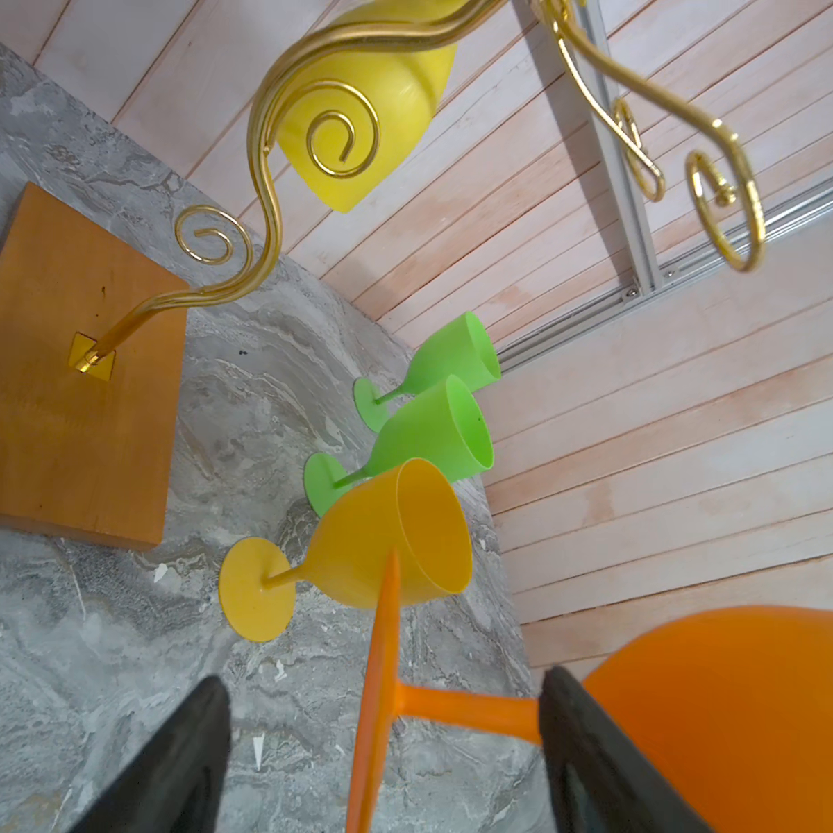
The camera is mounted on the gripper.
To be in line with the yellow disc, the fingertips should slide 9.6 cm left.
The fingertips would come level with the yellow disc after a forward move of 18.9 cm.
